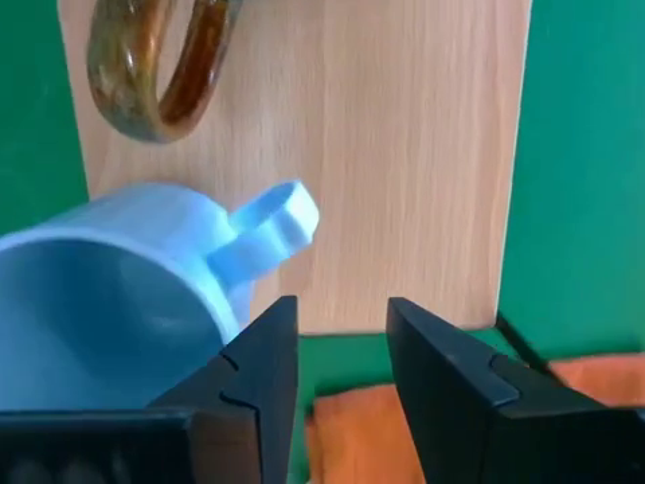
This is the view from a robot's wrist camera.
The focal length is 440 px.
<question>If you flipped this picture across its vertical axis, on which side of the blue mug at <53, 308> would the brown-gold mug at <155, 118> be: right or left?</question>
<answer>Left.</answer>
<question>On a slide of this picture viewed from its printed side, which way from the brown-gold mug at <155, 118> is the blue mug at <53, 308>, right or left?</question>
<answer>Left.</answer>
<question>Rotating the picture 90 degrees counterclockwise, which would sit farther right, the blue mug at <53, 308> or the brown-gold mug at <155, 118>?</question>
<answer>The blue mug.</answer>
